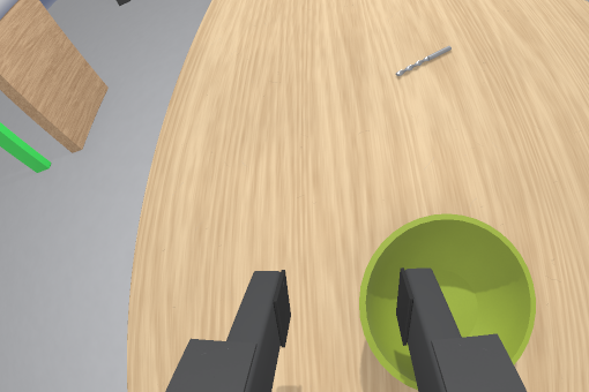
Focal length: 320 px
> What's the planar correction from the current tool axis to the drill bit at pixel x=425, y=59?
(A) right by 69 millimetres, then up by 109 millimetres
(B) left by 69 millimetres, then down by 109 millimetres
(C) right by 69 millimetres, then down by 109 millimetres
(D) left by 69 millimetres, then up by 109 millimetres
(A) right by 69 millimetres, then up by 109 millimetres
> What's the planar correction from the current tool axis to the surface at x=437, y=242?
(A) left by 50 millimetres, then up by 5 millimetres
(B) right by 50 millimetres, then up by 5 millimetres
(B) right by 50 millimetres, then up by 5 millimetres
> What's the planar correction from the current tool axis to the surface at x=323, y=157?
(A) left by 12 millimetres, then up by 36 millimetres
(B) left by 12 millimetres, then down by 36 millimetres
(A) left by 12 millimetres, then up by 36 millimetres
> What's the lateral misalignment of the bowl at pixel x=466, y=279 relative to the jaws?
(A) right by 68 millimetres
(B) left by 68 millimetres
(A) right by 68 millimetres
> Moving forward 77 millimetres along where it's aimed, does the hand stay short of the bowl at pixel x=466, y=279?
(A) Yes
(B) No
(B) No
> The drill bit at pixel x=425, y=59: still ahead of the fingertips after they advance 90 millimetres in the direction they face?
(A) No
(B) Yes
(B) Yes
